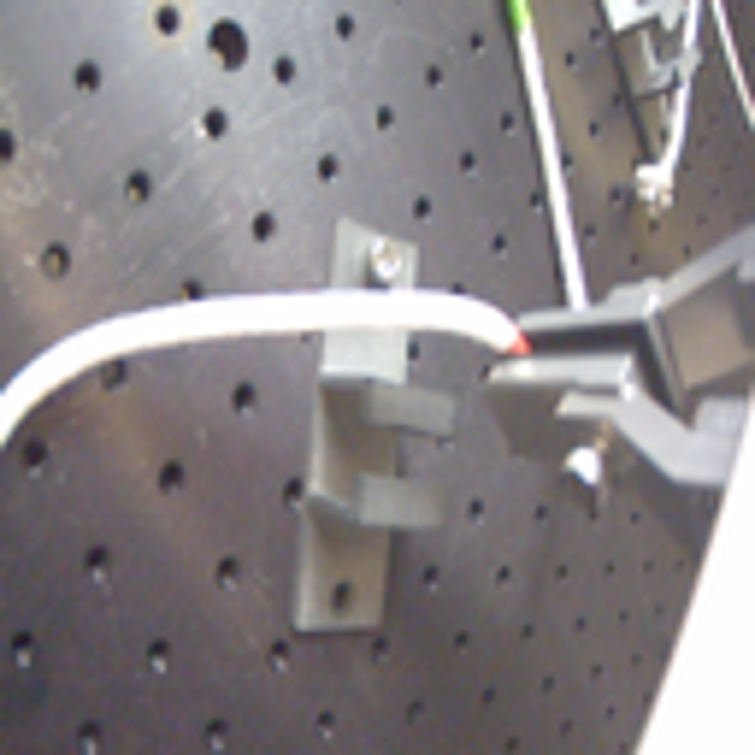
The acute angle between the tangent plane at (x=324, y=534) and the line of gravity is 89 deg.
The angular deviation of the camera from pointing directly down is 35 deg.
